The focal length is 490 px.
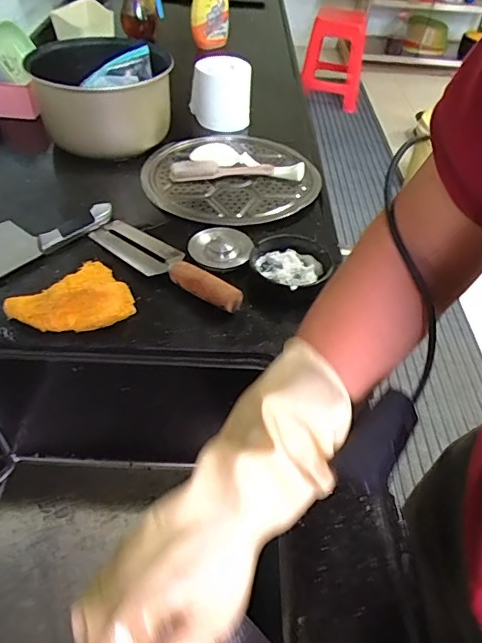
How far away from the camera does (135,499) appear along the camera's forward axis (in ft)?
2.096

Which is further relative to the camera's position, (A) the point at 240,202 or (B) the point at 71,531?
(A) the point at 240,202

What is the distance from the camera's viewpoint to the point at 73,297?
1.704ft

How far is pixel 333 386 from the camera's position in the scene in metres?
0.306

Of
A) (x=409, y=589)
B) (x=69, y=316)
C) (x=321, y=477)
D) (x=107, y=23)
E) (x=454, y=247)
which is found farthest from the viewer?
(x=107, y=23)

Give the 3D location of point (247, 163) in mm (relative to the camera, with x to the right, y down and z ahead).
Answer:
(11, -261, 801)

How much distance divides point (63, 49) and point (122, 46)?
10.1 cm

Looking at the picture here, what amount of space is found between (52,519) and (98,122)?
0.594 metres

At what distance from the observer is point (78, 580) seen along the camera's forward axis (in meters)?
0.568

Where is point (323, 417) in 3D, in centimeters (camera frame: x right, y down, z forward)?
(5.1, 6.0, 30.1)

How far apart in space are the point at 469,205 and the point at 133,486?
0.552 m

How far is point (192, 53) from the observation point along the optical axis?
123.4 cm

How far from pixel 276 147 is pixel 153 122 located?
0.221 m

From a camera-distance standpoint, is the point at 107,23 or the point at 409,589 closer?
the point at 409,589

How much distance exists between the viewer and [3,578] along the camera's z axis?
0.562 metres

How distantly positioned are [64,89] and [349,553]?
0.685 metres

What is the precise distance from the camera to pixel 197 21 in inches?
48.53

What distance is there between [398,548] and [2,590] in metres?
0.449

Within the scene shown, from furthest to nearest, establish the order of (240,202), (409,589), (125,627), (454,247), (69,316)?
(240,202) → (69,316) → (409,589) → (454,247) → (125,627)

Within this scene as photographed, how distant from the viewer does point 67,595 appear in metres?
0.556

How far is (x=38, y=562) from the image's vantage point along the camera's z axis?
0.577 m

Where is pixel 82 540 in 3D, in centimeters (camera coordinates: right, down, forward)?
(-19.5, 26.9, 59.6)
